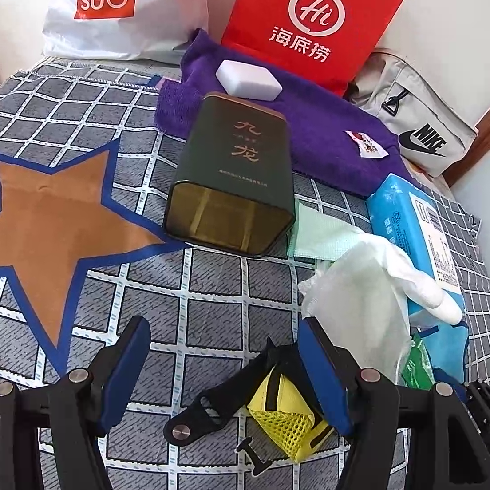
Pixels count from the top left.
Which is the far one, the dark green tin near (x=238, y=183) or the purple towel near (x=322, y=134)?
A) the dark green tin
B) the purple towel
B) the purple towel
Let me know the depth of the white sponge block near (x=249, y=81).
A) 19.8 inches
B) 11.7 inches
B) 11.7 inches
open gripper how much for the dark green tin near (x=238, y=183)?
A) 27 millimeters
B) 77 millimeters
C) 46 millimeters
B) 77 millimeters
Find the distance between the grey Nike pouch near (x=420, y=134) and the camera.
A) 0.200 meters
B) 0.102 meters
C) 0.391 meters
C) 0.391 meters
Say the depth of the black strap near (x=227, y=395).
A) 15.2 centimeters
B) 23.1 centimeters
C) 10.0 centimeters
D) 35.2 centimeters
A) 15.2 centimeters
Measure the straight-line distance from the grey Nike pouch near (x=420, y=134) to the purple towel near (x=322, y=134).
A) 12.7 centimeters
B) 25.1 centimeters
B) 25.1 centimeters
